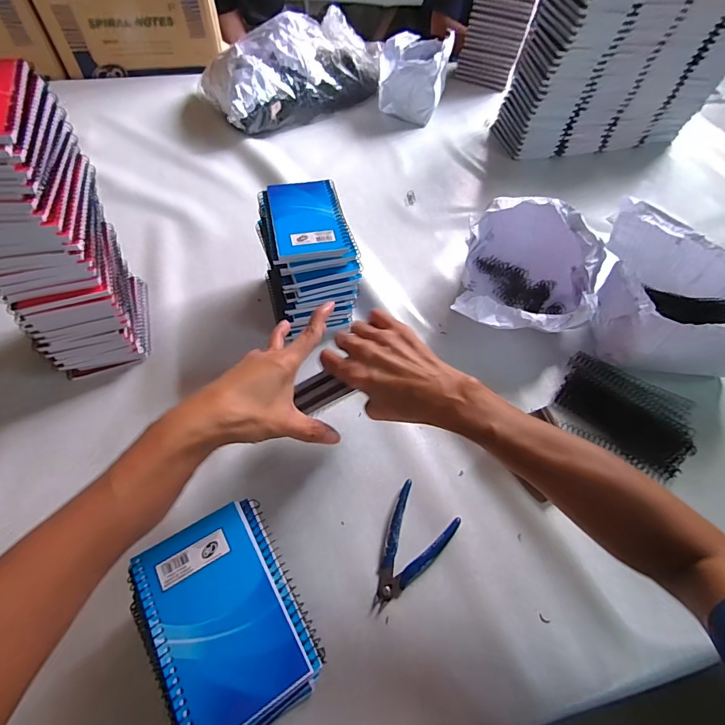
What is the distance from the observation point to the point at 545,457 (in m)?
0.303

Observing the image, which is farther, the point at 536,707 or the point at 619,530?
the point at 536,707

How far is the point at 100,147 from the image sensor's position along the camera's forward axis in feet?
2.542

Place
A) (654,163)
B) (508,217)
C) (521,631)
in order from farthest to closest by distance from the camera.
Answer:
(654,163), (508,217), (521,631)

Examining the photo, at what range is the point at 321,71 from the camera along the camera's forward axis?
835 mm

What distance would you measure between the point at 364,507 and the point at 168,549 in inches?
7.87

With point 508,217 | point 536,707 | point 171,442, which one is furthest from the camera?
point 508,217

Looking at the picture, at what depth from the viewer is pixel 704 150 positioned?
2.933ft

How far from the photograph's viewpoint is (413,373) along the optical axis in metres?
0.320

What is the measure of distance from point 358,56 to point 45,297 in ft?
2.759

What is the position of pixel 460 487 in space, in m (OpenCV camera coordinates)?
(0.112, 0.142, 0.452)

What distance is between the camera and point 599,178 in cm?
86.6

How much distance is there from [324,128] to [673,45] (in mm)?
669

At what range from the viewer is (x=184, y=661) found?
26.1 centimetres

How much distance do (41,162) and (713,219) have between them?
106.3 cm

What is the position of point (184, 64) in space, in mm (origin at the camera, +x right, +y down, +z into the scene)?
(-426, -714, 953)

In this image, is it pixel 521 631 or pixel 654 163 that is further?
pixel 654 163

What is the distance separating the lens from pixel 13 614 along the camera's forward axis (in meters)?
0.185

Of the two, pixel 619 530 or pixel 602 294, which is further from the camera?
pixel 602 294

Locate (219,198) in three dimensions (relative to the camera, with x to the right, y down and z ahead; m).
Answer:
(-0.254, -0.291, 0.706)

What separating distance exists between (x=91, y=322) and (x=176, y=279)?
0.183m

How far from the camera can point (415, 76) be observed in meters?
0.811

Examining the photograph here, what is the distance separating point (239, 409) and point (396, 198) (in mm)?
602
